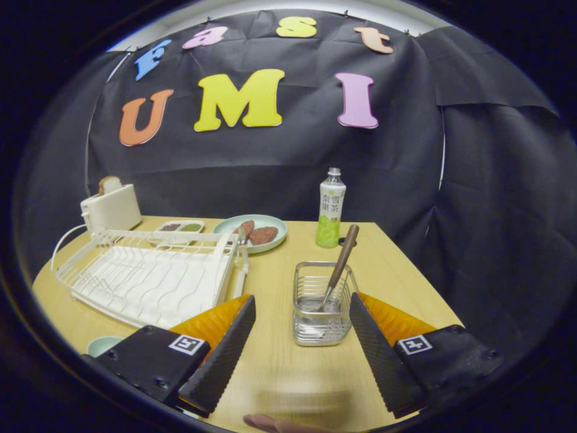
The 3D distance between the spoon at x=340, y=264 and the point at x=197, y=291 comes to 245 millimeters.
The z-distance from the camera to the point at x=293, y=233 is 553 millimeters.
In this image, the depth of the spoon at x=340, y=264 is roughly 217 millimeters.
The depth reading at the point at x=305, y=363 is 170 millimeters.
